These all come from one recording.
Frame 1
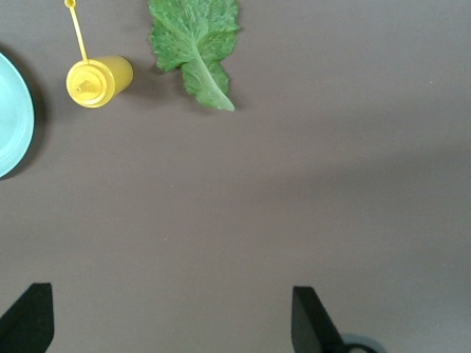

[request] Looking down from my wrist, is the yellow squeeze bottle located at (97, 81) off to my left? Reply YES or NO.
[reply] YES
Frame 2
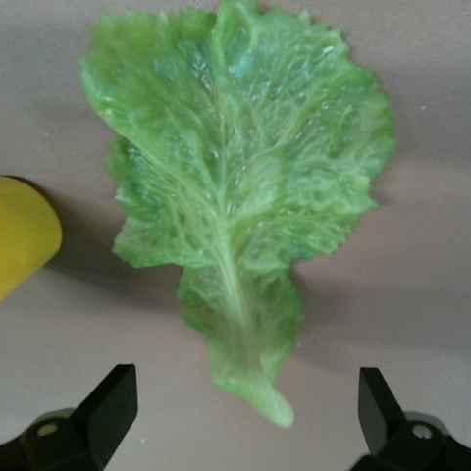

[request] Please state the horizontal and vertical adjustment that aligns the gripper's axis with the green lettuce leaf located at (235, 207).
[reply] Left: 0.2 inches / up: 2.9 inches
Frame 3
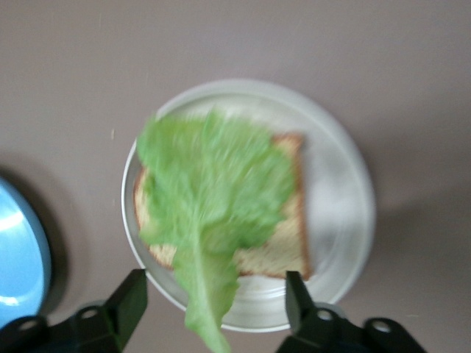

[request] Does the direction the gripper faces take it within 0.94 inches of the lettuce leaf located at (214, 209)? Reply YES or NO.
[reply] NO
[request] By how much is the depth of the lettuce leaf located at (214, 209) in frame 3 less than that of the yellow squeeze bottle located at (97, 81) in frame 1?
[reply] 7.8 inches
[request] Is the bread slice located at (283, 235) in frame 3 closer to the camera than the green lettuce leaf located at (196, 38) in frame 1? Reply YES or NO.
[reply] YES
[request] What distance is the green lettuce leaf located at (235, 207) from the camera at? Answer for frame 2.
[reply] 5.8 inches
